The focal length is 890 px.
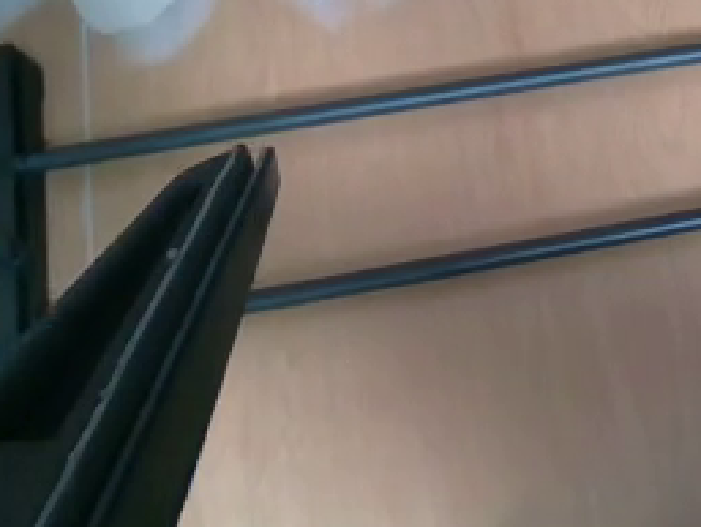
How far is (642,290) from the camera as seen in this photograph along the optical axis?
0.762 m

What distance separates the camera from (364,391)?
2.539ft

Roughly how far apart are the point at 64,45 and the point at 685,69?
60.6 centimetres

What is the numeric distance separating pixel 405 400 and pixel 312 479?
0.319ft

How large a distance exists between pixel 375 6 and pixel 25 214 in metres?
0.372

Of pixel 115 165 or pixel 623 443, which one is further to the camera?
pixel 115 165

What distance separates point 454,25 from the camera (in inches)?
34.32

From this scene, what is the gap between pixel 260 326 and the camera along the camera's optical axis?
0.803m

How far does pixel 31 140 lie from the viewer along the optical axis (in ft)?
2.878

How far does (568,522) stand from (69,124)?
58.1 centimetres

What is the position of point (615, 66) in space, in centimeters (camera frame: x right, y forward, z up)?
(25.3, 81.7, 18.8)

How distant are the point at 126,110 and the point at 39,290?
186 mm

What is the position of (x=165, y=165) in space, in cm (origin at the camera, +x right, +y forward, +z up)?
(-16.5, 86.8, 9.2)

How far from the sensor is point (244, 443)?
2.550 ft

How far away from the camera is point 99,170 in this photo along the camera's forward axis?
876mm

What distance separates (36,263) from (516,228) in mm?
418

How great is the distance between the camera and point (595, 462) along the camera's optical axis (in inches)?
28.56

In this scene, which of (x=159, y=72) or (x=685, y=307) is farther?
(x=159, y=72)

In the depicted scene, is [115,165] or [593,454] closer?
[593,454]

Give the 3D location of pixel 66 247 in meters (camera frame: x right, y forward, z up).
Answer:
(-0.245, 0.856, 0.017)

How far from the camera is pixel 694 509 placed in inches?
27.59
